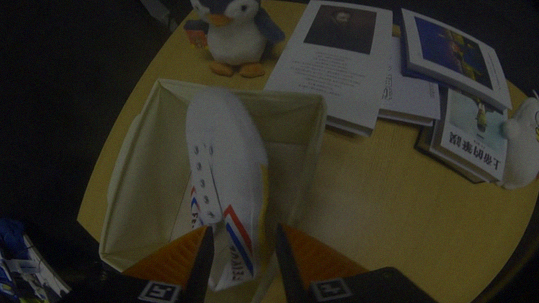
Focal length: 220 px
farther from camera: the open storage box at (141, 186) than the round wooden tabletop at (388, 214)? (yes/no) no
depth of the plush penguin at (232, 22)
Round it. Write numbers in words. twenty-seven centimetres
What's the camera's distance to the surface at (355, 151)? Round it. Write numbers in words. thirty-four centimetres
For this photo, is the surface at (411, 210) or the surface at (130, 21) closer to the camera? the surface at (411, 210)
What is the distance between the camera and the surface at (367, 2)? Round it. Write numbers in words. thirty-nine centimetres
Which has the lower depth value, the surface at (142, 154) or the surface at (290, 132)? the surface at (142, 154)
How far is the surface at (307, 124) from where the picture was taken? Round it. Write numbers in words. twenty-six centimetres
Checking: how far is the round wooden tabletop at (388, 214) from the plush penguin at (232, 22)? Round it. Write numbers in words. forty-one centimetres
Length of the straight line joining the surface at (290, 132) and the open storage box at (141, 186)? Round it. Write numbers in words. twenty-one centimetres
